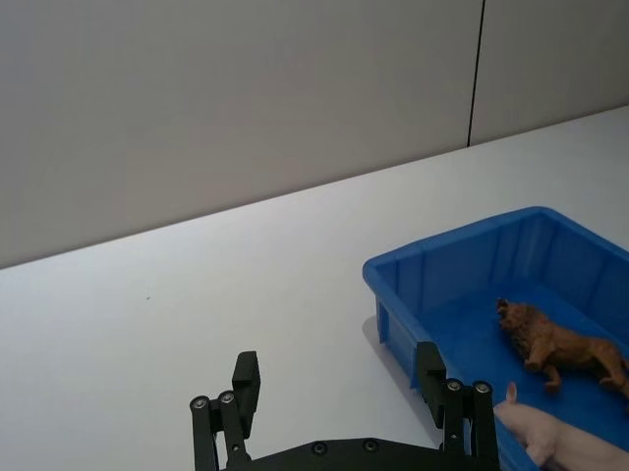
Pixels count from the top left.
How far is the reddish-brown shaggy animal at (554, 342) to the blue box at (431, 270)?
Around 3.7 in

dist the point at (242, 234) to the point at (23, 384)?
Around 9.5 in

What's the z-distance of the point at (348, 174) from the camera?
Around 22.2 in

